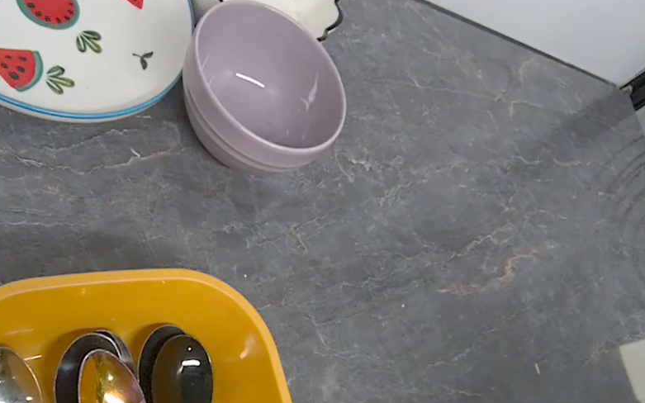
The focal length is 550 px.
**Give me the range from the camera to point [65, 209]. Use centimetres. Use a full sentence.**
Point [65, 209] is at a depth of 32.0 centimetres.

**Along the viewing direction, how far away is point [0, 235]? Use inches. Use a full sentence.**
Relative to the camera, point [0, 235] sits at a depth of 11.4 inches.

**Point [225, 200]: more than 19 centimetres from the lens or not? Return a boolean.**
true

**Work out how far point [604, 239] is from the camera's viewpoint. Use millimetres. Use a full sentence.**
Point [604, 239] lies at roughly 664 millimetres from the camera.

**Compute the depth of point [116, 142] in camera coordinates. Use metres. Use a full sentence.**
Seen from the camera, point [116, 142] lies at a depth of 0.363 metres.

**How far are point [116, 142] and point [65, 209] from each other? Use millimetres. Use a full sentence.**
As the crow flies, point [116, 142] to point [65, 209] is 62 millimetres.

